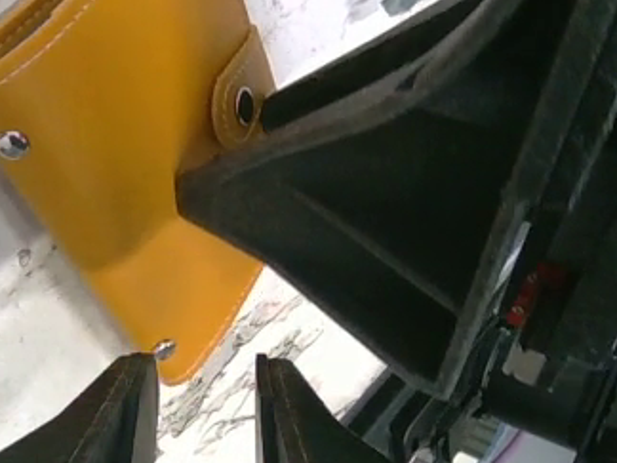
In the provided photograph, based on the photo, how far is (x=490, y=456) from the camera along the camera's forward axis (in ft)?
1.685

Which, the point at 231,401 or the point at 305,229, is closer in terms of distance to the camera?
the point at 305,229

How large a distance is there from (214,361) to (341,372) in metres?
0.091

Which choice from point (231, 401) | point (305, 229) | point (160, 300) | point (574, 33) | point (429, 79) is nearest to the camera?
point (574, 33)

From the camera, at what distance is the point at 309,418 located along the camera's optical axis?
10.4cm

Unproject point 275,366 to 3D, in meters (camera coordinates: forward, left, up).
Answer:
(0.135, 0.006, -0.025)

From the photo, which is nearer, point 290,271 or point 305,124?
point 305,124

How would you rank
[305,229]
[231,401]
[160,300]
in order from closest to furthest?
[305,229]
[160,300]
[231,401]

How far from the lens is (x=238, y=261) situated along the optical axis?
21.6cm

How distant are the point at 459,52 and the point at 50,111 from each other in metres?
0.080

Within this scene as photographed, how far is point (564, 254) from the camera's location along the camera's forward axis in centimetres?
14.6

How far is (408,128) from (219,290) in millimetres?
92

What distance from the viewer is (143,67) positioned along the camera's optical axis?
166mm

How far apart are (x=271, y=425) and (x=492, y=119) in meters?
0.059

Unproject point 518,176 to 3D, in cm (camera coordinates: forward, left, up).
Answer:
(11.7, -3.2, 0.8)

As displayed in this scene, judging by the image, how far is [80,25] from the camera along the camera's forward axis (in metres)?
0.149

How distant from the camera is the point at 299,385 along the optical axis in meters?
0.121

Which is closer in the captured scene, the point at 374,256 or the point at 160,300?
the point at 374,256

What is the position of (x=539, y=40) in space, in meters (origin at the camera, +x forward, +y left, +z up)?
(0.114, -0.034, 0.028)

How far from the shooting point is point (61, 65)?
0.482 feet

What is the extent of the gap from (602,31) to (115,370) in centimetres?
9.1

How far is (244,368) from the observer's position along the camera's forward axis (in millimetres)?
261

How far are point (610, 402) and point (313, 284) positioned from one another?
0.276m
